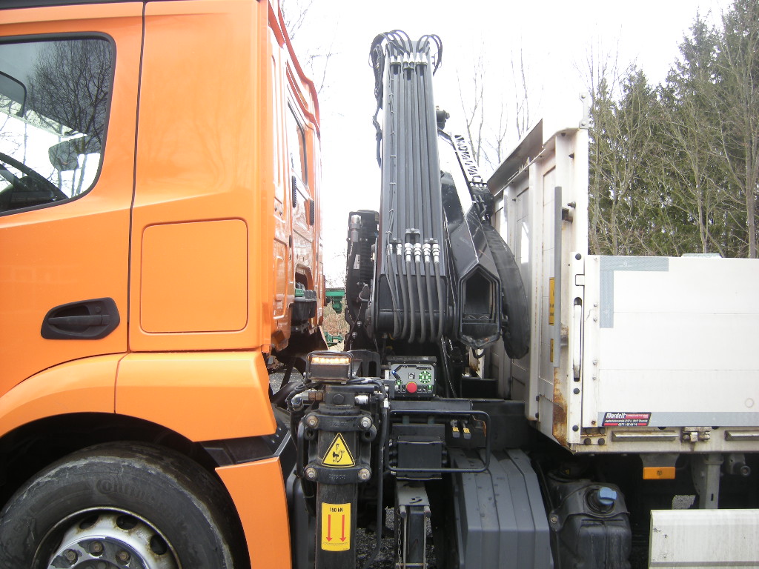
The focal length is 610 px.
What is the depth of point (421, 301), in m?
2.638
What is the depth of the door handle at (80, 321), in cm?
233.0
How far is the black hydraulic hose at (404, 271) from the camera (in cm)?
266.0
